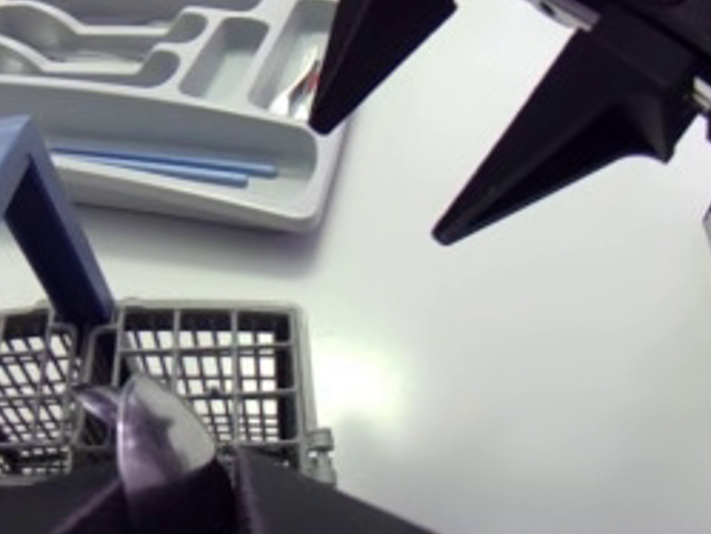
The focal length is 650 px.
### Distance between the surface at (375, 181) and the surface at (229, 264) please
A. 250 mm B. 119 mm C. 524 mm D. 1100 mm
B. 119 mm

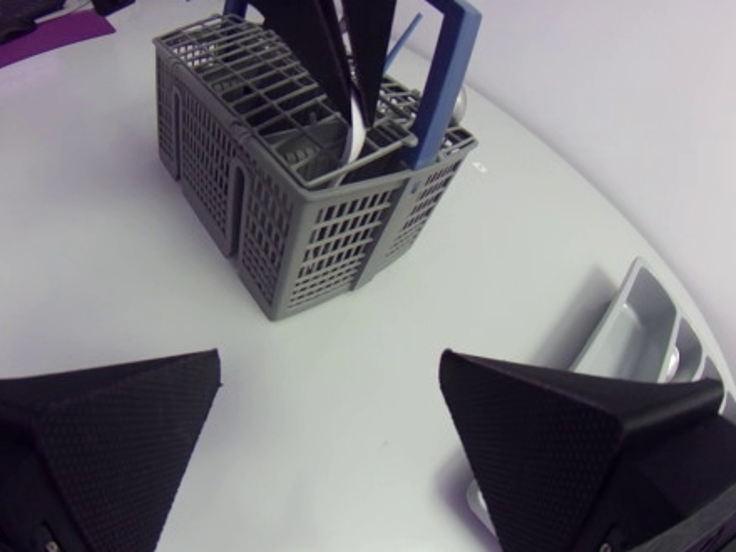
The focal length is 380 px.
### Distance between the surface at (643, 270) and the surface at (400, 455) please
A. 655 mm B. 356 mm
B. 356 mm

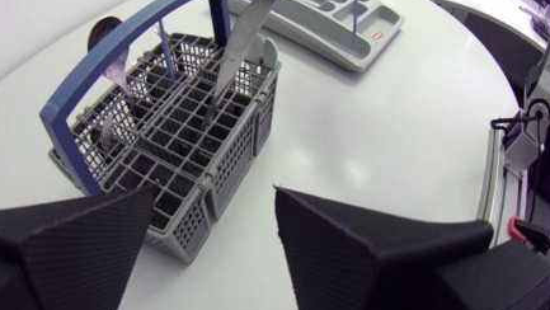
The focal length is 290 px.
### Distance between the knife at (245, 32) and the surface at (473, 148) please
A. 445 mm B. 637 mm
A. 445 mm

